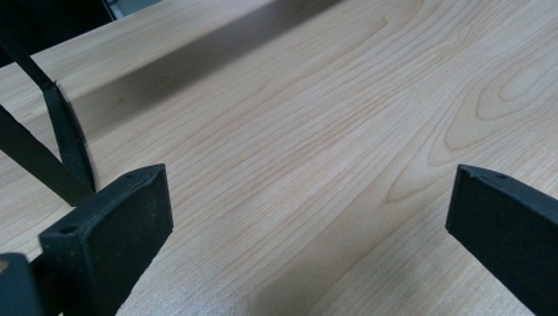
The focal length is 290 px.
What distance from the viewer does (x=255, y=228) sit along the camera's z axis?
0.685 feet

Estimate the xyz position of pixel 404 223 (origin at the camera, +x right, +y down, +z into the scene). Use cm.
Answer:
(8.4, 4.4, 19.1)

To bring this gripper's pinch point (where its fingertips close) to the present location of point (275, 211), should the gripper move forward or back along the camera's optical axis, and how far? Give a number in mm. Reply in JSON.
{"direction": "forward", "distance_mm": 102}

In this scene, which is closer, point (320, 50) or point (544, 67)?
point (544, 67)

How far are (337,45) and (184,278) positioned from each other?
12.23 inches

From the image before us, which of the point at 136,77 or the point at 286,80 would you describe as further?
the point at 136,77

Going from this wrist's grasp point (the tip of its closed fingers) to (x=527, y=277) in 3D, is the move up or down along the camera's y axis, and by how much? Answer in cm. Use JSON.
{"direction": "down", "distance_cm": 2.1}

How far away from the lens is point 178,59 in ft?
1.34

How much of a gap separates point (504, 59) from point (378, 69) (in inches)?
4.74

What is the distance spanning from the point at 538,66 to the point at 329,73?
196 mm

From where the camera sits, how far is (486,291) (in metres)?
0.16

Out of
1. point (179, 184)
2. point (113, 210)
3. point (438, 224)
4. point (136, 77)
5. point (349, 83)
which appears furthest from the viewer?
point (136, 77)

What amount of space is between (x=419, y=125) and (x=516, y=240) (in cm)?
19.2

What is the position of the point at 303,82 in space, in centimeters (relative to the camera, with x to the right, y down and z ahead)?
(2.7, -8.5, 31.8)

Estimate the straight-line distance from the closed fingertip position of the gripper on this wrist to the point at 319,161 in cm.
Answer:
12.9

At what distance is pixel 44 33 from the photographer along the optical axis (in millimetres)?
1395

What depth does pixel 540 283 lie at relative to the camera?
0.07 meters

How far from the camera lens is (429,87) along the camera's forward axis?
0.906 feet

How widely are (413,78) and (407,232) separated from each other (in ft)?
0.57

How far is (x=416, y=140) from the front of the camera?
23.6 centimetres

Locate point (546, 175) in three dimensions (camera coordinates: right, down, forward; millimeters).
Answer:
(184, 12, 195)

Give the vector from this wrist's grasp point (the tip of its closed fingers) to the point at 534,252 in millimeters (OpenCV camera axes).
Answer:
(50, 14, -48)

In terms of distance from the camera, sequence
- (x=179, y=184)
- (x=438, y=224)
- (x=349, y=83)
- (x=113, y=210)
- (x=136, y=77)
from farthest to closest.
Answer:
(x=136, y=77)
(x=349, y=83)
(x=179, y=184)
(x=438, y=224)
(x=113, y=210)

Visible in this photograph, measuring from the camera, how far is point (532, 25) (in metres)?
0.31

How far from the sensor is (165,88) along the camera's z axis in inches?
14.28

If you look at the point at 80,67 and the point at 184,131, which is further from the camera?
the point at 80,67

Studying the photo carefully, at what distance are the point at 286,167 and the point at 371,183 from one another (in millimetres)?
70
